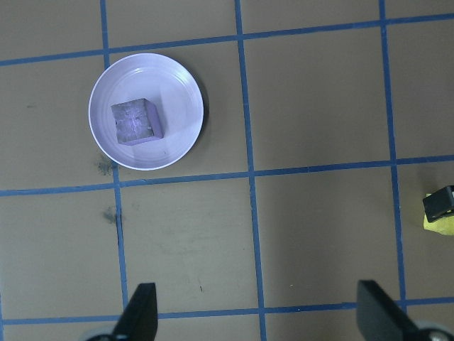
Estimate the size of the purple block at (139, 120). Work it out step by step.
Real span ≈ 7.3 cm
Edges: (116, 126), (158, 116)
Apparent span = √((158 − 116)² + (126 − 116)²) = 43 px
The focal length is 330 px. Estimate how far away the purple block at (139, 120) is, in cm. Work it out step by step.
Depth = focal length × real span / apparent span = 330 × 7.3 / 43 = 56.0 cm
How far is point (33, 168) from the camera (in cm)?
59.7
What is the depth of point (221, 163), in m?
0.575
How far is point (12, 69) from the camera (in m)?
0.599
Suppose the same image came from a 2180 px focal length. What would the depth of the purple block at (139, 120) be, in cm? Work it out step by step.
Depth = focal length × real span / apparent span = 2180 × 7.3 / 43 = 370.1 cm
